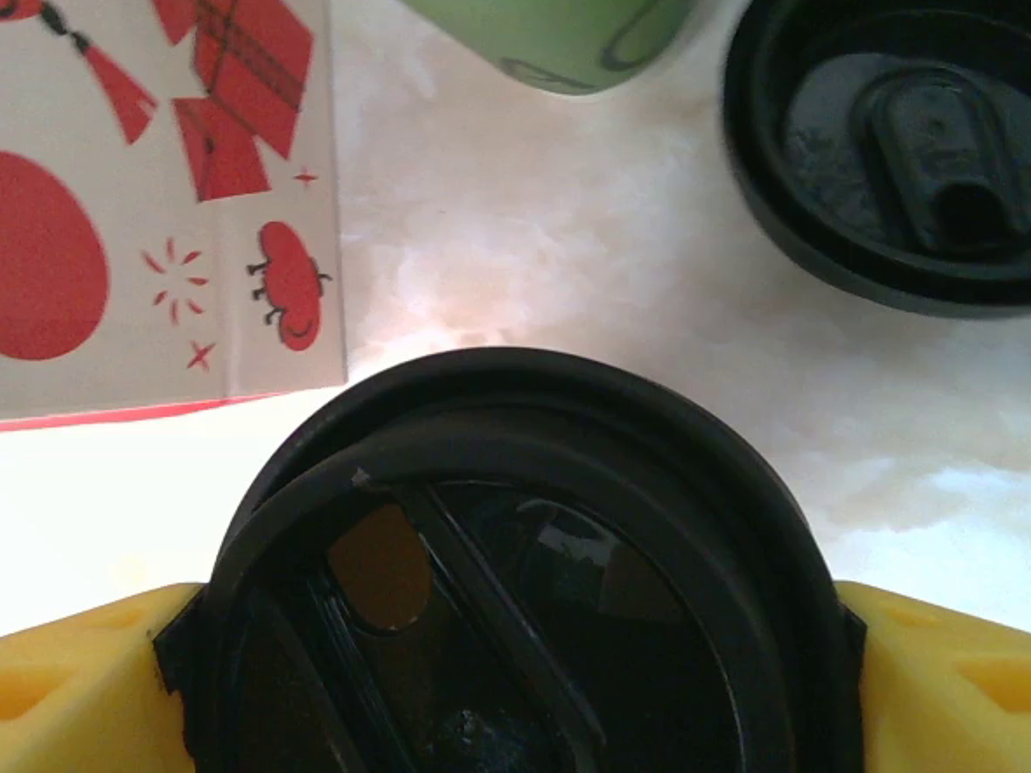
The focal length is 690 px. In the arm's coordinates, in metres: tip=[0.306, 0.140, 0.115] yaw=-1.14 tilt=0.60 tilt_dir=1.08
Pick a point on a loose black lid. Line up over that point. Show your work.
Loose black lid: at (920, 119)
Going straight down, the gripper lands at: (514, 620)
Offset right in the image ≈ 0.062 m
Offset up in the image ≈ 0.089 m
Image right, in the arm's axes = (cos(yaw), sin(yaw)) = (cos(-1.14), sin(-1.14)) = (0.418, -0.909)
Image up, in the arm's axes = (-sin(yaw), cos(yaw)) = (0.909, 0.418)
Move = offset right * image right + offset up * image up = 0.062 * (0.418, -0.909) + 0.089 * (0.909, 0.418) = (0.107, -0.019) m
New position = tip + move = (0.306, 0.140) + (0.107, -0.019) = (0.413, 0.121) m
Length of the move = sqrt(0.107^2 + (-0.019)^2) = 0.109 m
Lined up before moving (within 0.02 m)? 0.109 >= 0.02, so no
